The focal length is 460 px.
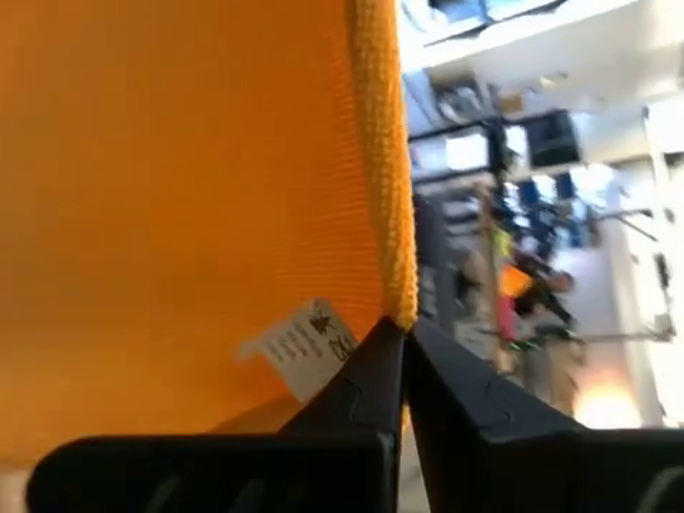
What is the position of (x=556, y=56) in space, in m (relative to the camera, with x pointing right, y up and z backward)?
(1.926, 1.797, -4.034)

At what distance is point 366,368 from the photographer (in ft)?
0.253

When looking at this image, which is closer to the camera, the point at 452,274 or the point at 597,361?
the point at 452,274

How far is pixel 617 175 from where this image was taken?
3.978 metres

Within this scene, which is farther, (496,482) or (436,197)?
(436,197)

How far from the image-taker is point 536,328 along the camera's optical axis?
3898 millimetres

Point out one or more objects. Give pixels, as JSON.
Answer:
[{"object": "white tag", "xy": [301, 346]}]

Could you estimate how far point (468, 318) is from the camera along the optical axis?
3211mm

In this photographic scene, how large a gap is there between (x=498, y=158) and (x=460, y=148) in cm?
28.9

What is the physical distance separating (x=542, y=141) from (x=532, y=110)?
682 mm

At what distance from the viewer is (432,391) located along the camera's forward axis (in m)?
0.078

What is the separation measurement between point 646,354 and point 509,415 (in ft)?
14.492

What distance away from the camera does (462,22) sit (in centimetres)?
402.6

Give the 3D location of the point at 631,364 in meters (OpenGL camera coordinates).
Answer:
(2.399, -0.891, -3.674)

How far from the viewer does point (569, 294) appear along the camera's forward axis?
394.5 cm

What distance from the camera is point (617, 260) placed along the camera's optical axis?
12.575 ft

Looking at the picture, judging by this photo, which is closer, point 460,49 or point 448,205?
point 448,205

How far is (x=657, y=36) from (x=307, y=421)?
16.355 ft
